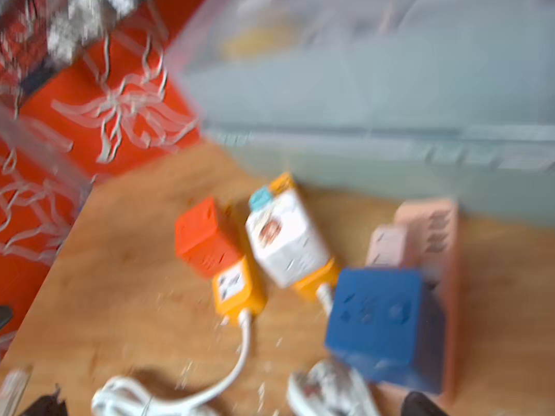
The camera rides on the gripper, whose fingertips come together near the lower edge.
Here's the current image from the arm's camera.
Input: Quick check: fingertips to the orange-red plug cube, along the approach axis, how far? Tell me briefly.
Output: Around 0.29 m forward.
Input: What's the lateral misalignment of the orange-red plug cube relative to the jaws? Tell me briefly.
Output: 0.03 m left, more or less.
